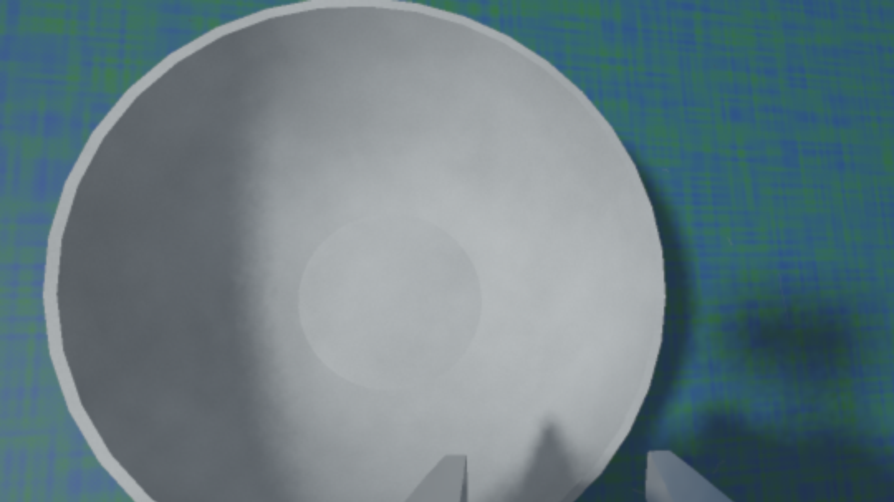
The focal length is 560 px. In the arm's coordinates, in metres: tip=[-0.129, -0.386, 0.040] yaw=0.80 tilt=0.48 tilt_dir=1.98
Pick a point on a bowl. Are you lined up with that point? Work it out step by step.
Bowl: at (351, 284)
Going straight down, the gripper lands at: (510, 448)
Offset right in the image ~ -0.060 m
Offset up in the image ~ 0.063 m
Image right, in the arm's axes = (cos(yaw), sin(yaw)) = (cos(0.80), sin(0.80)) = (0.697, 0.717)
Image up, in the arm's axes = (-sin(yaw), cos(yaw)) = (-0.717, 0.697)
Move = offset right * image right + offset up * image up = -0.060 * (0.697, 0.717) + 0.063 * (-0.717, 0.697) = (-0.087, 0.001) m
New position = tip + move = (-0.129, -0.386) + (-0.087, 0.001) = (-0.216, -0.385) m
Length of the move = sqrt((-0.087)**2 + 0.001**2) = 0.087 m
Lined up (within 0.02 m)? 0.087 >= 0.02, so no
